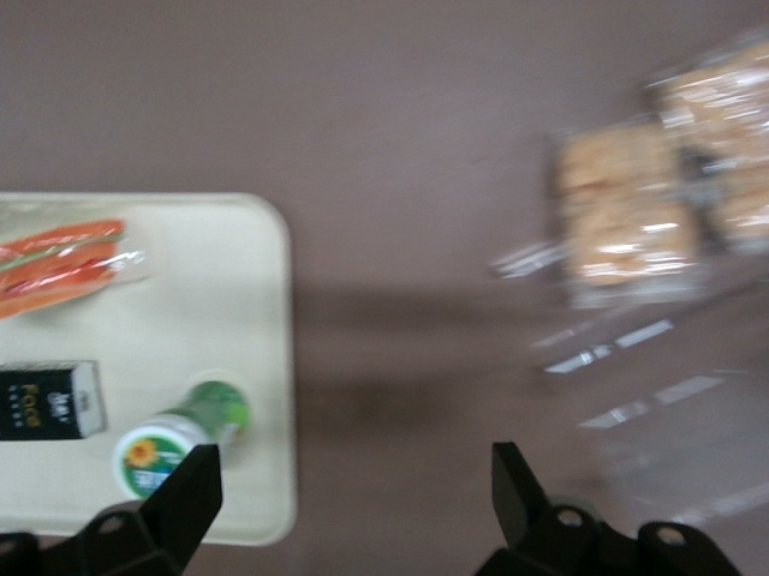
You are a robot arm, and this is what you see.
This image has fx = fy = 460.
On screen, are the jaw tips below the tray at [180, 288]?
yes
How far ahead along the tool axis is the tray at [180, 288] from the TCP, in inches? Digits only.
7.5
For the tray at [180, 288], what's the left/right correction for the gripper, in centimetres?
left by 14.6
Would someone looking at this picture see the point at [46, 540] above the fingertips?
no
